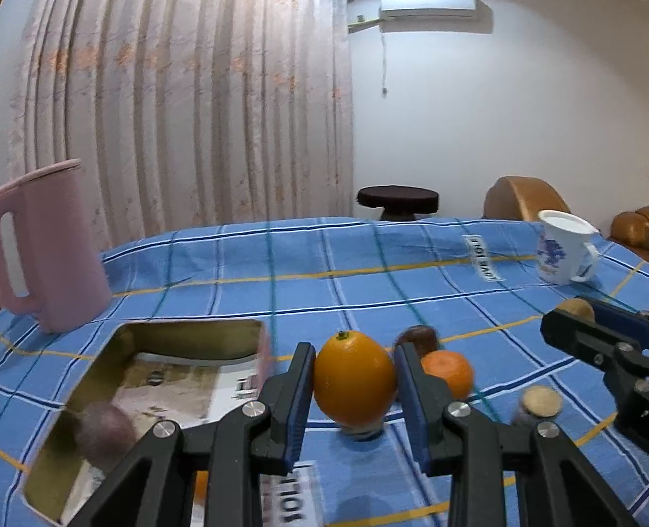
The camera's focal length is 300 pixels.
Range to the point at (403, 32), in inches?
about 79.4 in

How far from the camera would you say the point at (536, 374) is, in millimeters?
about 206 mm

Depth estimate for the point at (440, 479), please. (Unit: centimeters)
about 13.9 cm

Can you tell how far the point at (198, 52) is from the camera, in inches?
about 40.4 in

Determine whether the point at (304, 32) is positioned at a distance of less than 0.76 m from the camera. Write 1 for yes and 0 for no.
0

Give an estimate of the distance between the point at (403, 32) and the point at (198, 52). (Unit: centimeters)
about 191.2 cm

